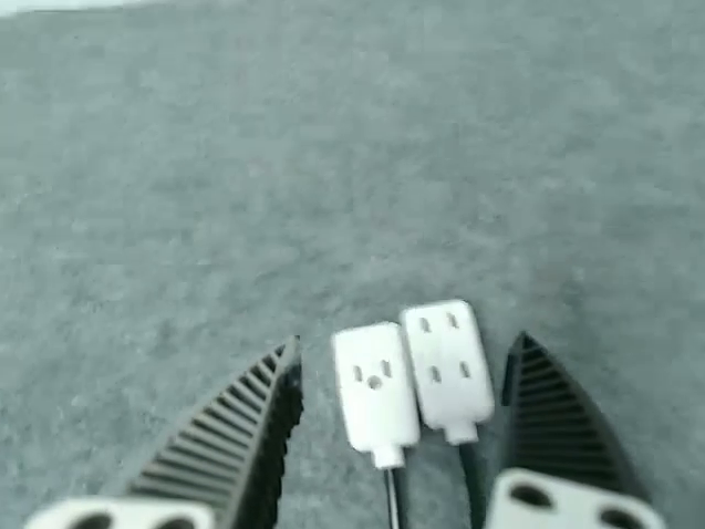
### need distance the point at (x=362, y=80) to the point at (x=571, y=192)
Give it in centimeters. Digits only.
14.6

### ok so the point at (x=504, y=319) and the point at (x=118, y=59), which one is further away from the camera in this shot
point at (x=118, y=59)

### Depth to the point at (x=413, y=304), please. Give it in centimeters. Digits only.
24.2

### I'm trying to tell which is farther from the camera, the point at (x=115, y=227) or the point at (x=216, y=442).
point at (x=115, y=227)

